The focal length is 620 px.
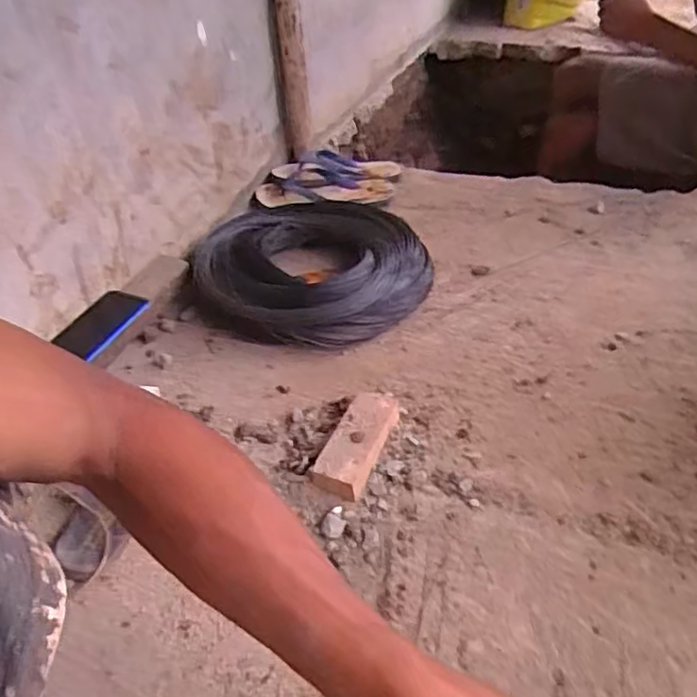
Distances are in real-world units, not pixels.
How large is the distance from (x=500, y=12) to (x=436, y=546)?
180.4 cm

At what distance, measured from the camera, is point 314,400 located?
2.664ft

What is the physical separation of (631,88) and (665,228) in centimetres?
32.9

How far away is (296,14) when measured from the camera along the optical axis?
3.318 feet

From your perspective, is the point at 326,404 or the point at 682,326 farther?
the point at 682,326

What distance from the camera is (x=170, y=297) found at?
3.047 ft

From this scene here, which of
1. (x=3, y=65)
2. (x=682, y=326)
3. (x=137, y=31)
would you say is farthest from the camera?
(x=682, y=326)

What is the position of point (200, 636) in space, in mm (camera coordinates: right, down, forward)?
(-142, 276, 599)

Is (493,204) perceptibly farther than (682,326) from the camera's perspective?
Yes

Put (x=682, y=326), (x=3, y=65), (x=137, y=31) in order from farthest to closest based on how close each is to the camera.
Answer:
(x=682, y=326)
(x=137, y=31)
(x=3, y=65)

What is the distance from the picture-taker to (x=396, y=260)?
936 millimetres

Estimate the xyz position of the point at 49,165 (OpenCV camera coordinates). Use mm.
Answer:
(-345, -211, 720)

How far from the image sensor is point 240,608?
1.024ft

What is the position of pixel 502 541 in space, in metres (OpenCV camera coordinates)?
(0.162, 0.202, 0.654)

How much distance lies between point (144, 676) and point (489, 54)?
5.669 ft

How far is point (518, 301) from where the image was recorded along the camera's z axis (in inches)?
36.59

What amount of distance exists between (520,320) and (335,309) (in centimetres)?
27.1

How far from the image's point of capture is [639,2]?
1126 mm

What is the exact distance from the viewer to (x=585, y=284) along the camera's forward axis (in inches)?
36.96

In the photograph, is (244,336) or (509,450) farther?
(244,336)

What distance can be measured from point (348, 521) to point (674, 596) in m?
0.327

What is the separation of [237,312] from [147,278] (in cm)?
16.9

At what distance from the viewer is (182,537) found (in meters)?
0.314
